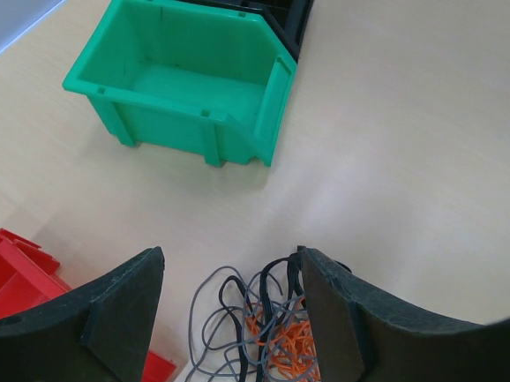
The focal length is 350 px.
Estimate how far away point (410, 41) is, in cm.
39.7
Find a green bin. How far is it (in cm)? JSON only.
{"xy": [188, 77], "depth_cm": 37.8}
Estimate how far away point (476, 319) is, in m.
0.28
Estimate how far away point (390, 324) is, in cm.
6.5
